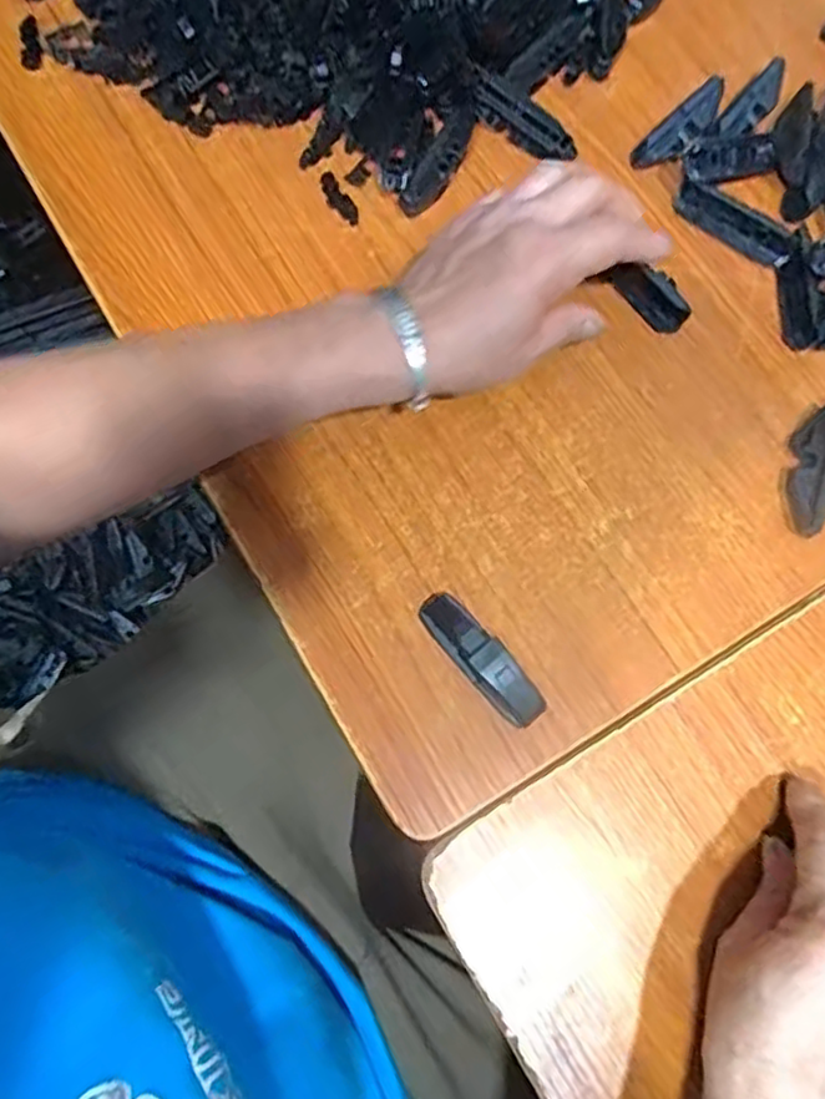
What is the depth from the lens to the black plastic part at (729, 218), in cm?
44.5
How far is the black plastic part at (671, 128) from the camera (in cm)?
46.4
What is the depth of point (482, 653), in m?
0.364
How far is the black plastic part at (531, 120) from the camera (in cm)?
45.7
